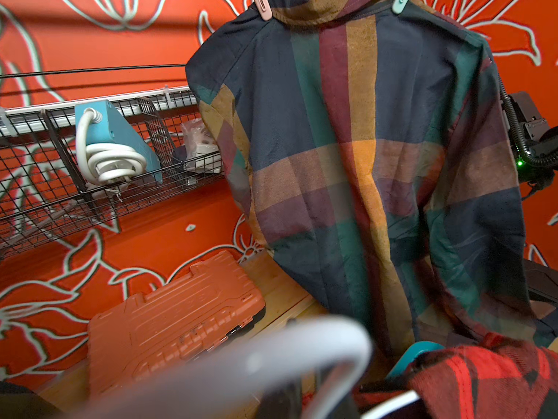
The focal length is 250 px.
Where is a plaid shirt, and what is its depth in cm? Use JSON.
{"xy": [350, 97], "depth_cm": 29.3}
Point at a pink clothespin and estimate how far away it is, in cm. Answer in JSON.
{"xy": [262, 5], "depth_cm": 28.4}
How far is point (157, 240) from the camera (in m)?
0.507
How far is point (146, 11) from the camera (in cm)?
39.6
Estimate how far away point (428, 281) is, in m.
0.440
